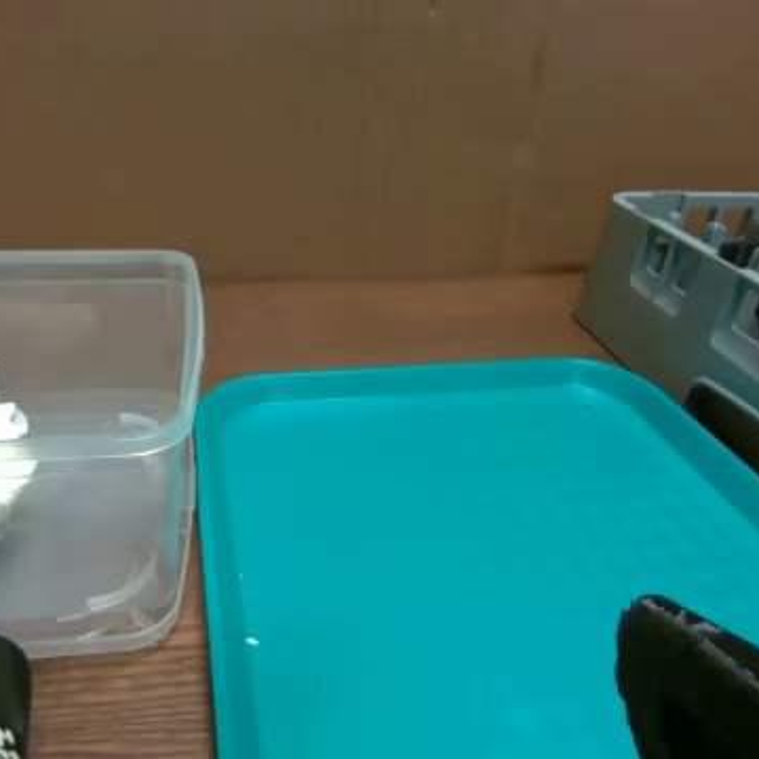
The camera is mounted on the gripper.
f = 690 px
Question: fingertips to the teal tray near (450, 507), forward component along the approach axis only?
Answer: Around 22.6 cm forward.

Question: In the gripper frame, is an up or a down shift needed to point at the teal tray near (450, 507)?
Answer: Shift down.

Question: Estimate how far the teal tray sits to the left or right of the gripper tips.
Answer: Something like 8.1 cm right.

